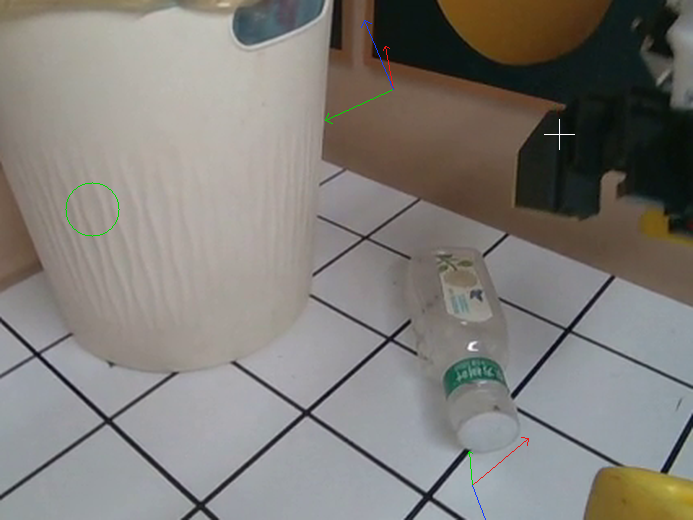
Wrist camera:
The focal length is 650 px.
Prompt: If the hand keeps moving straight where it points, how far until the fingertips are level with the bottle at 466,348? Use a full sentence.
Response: Along the gripper's pointing direction, the bottle at 466,348 lies ahead of the fingertips by 29.7 centimeters.

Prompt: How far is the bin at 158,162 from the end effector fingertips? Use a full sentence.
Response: The bin at 158,162 lies roughly 29.4 centimeters from the fingertips.

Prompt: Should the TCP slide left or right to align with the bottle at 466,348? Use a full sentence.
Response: To center on the bottle at 466,348, the arm must translate right.

